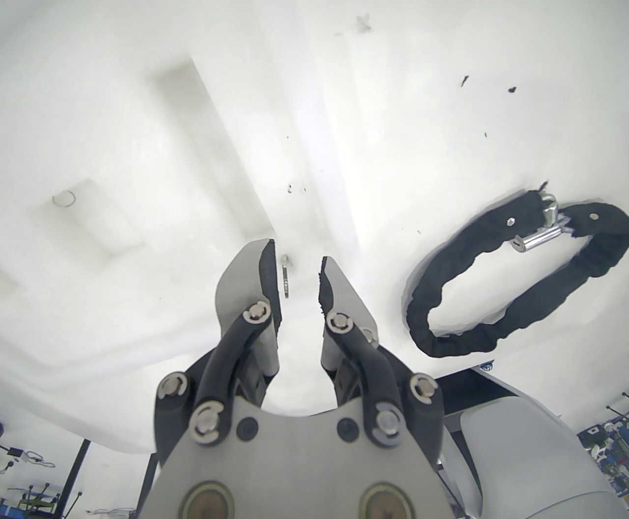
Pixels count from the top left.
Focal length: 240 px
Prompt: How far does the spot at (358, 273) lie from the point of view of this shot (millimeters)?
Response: 209

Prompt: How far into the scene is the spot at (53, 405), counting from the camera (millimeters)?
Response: 278

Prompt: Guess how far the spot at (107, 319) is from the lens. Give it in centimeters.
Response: 20.9

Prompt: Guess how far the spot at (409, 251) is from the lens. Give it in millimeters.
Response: 201

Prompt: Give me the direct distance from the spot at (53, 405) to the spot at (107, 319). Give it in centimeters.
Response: 21.3

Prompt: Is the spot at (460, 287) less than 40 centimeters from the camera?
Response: yep

